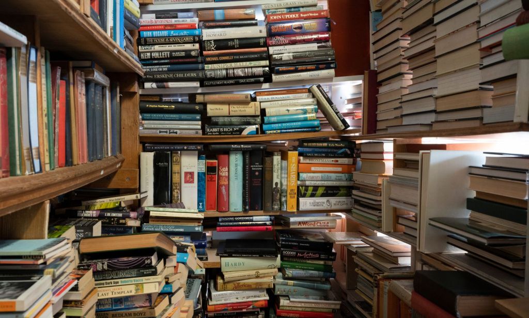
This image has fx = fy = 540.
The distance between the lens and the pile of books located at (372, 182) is 189 cm.
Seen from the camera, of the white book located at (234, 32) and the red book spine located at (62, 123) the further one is the white book.
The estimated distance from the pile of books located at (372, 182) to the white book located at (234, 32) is 76 cm.
